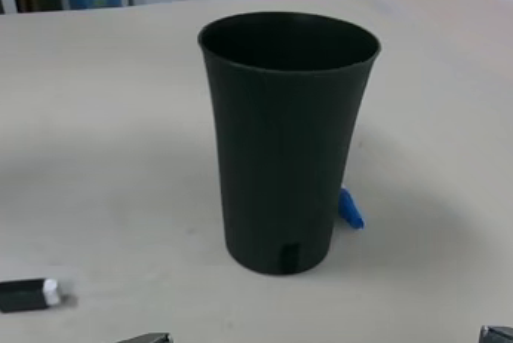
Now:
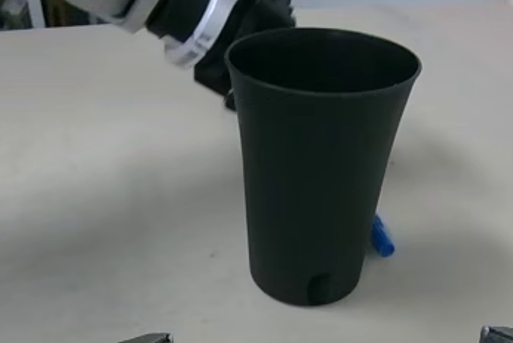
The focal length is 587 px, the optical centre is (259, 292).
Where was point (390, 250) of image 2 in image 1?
[360, 224]
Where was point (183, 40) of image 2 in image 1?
moved
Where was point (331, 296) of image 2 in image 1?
[302, 265]
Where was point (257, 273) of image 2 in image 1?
[231, 244]
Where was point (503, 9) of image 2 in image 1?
out of view
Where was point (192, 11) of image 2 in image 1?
moved
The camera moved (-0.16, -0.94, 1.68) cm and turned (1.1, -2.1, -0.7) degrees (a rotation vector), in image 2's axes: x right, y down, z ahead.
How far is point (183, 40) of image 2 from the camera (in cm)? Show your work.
In image 1: it moved, so can't triangulate
Estimated depth ≈ 31.7 cm
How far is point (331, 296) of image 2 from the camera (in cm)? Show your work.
In image 1: (302, 265)
Lens distortion: small
Without the rotation = (302, 265) rotated by (-1.1, 2.1, 0.7) degrees = (324, 277)
Shift in y = 277 − 296 = -19 px
Pixels from centre = 277 − 292 = -15 px
Depth = (focal length × move down − pixels from centre × move ahead) / shift = (587 × (-0.94) − (-15) × 1.68) / (-19) = (-551.78 − (-25.2)) / (-19) = -526.58 / (-19) = 27.7 cm
